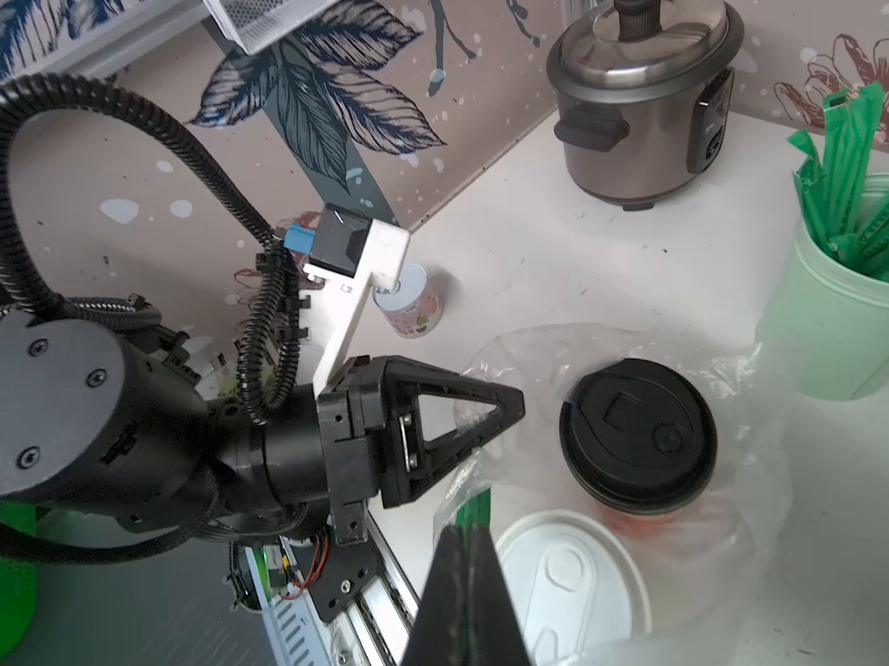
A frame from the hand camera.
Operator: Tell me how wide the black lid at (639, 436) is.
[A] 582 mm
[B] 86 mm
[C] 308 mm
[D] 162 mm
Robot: [B]
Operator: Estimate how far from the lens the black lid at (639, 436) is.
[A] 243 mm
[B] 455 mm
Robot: [A]
